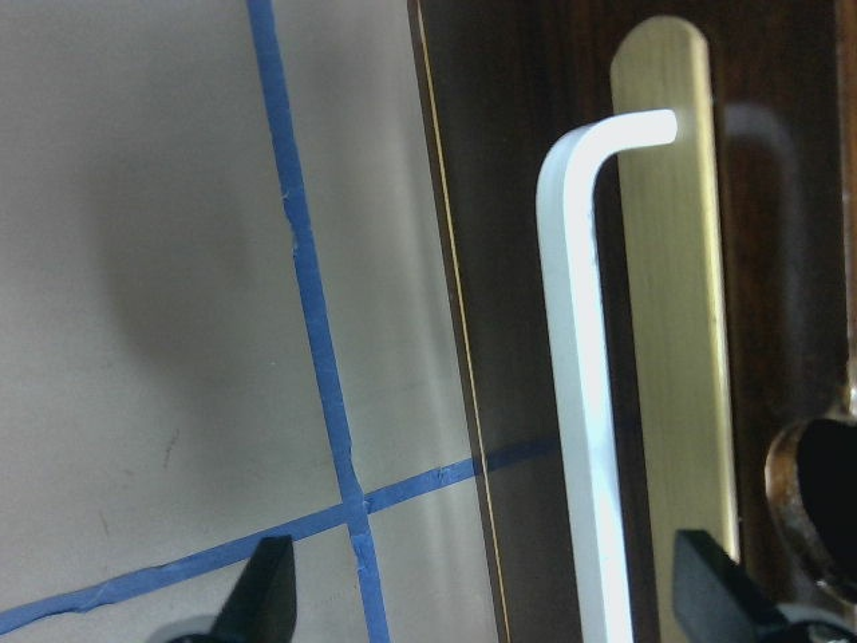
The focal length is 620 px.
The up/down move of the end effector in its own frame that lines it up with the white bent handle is 9.6 cm up.
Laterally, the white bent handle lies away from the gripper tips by 1.9 cm to the right.
